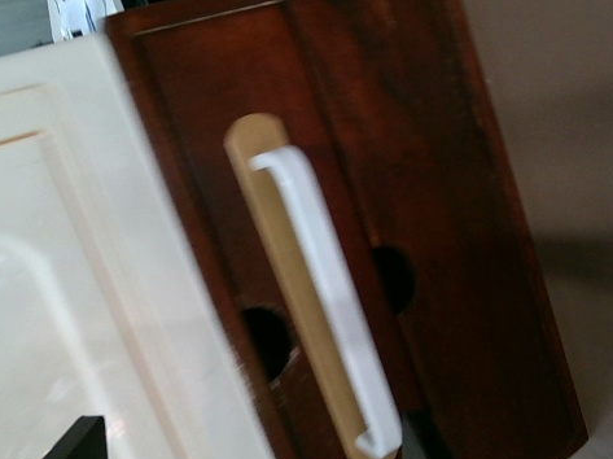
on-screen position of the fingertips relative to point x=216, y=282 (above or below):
Below.
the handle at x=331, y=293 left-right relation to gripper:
Right.
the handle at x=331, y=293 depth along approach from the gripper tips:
7.7 cm.
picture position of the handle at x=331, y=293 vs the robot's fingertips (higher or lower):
Higher.
